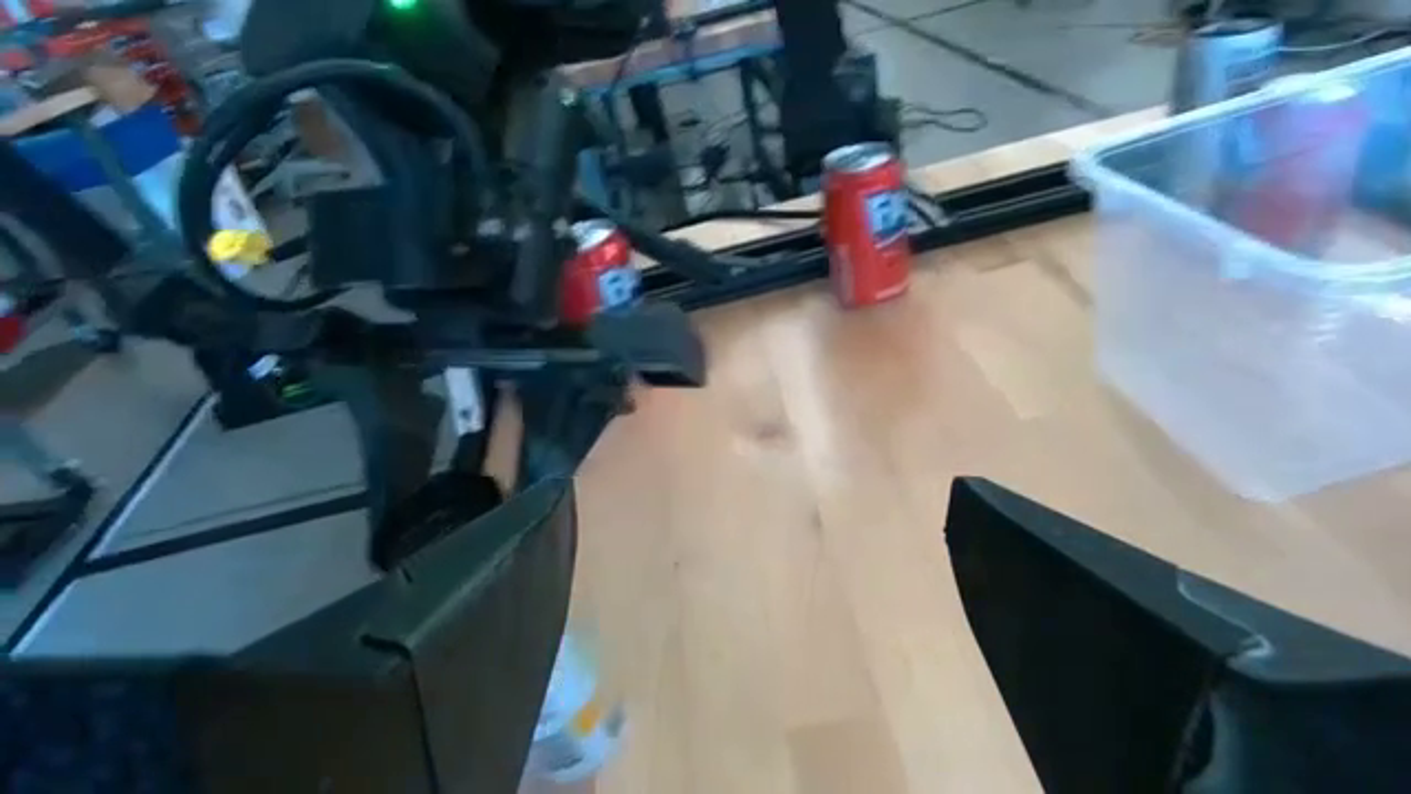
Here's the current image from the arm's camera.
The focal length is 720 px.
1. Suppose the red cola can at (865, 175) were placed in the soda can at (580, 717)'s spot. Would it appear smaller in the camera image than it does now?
No.
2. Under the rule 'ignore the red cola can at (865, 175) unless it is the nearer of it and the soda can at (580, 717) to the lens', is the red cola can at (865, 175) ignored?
Yes.
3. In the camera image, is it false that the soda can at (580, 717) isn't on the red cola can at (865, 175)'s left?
Yes.
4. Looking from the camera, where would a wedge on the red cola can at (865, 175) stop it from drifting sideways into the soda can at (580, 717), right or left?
Left.
